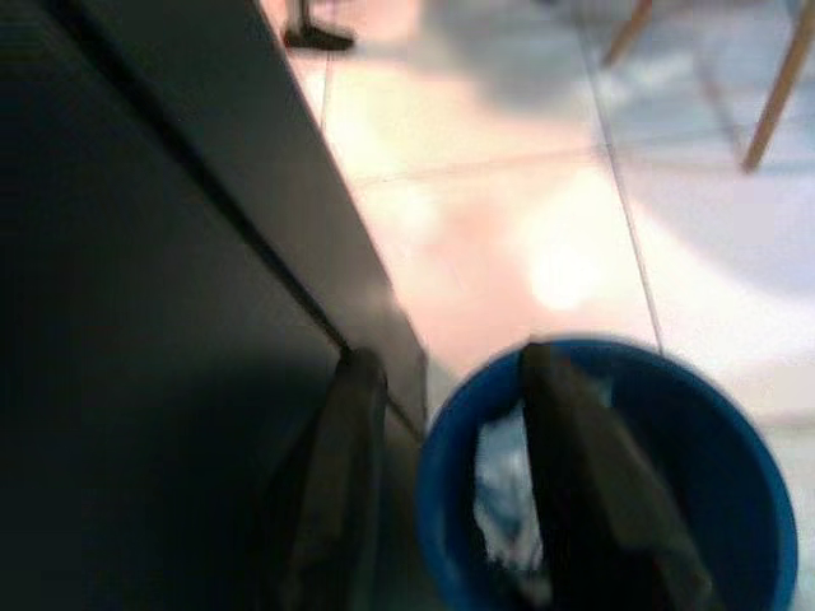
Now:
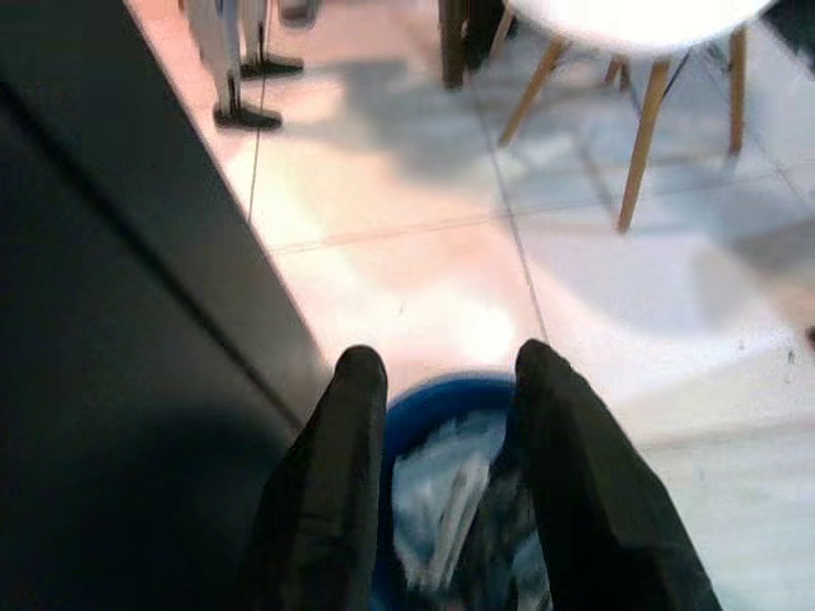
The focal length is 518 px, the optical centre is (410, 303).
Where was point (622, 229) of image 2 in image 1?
[749, 167]
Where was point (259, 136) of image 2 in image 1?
[330, 58]
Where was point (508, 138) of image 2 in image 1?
[614, 56]
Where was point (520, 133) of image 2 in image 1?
[628, 50]
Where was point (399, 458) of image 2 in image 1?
[485, 427]
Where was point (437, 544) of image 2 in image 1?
[525, 521]
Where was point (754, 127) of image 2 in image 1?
out of view
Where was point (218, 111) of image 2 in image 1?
[287, 30]
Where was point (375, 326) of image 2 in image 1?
[452, 271]
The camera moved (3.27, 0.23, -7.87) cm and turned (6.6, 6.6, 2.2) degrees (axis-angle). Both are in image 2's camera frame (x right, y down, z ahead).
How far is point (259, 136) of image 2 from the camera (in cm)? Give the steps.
Same point in image 1: (330, 58)
Lens distortion: small
With the camera's turn undone = (330, 58) rotated by (-6.6, -6.6, -2.2) degrees = (265, 127)
Disparity in y = 127 - 136 = -9 px, too small to triangulate
Depth by eye ≈ 118.1 cm
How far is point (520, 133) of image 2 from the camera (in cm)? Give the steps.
Same point in image 1: (628, 50)
Lens distortion: small
With the camera's turn undone = (628, 50) rotated by (-6.6, -6.6, -2.2) degrees = (545, 122)
Disparity in x = 545 - 520 = 25 px
Pixels from centre = 545 - 410 = 135 px
Depth = (focal length × move right - pixels from centre × move ahead) / disparity = (518 × 3.27 - 135 × (-7.87)) / 25 = (1693.86 - (-1062.45)) / 25 = 2756.31 / 25 = 110.3 cm
